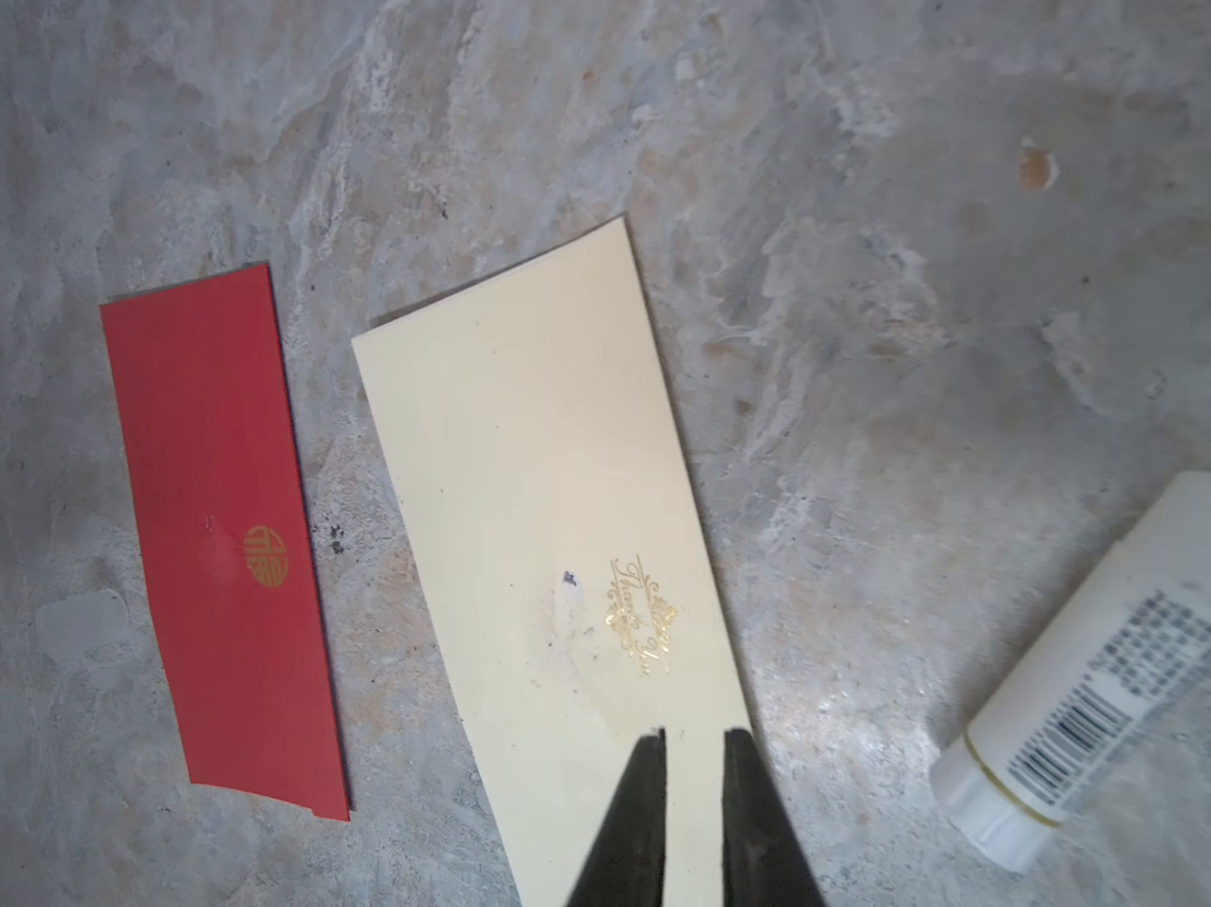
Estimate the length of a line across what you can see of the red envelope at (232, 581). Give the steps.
Real size ≈ 22.1 cm
Opposite edges: (183, 286), (268, 796)
Size in pixels = √((268 − 183)² + (796 − 286)²) = 517 px
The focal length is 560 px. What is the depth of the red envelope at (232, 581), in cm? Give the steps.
Distance from the camera = focal length × real size ÷ size in pixels = 560 × 22.1 ÷ 517 = 23.9 cm
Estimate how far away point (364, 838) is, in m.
0.244
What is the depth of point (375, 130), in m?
0.196
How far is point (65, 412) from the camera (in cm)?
28.9
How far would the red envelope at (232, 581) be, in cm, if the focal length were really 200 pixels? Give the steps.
Distance from the camera = focal length × real size ÷ size in pixels = 200 × 22.1 ÷ 517 = 8.5 cm
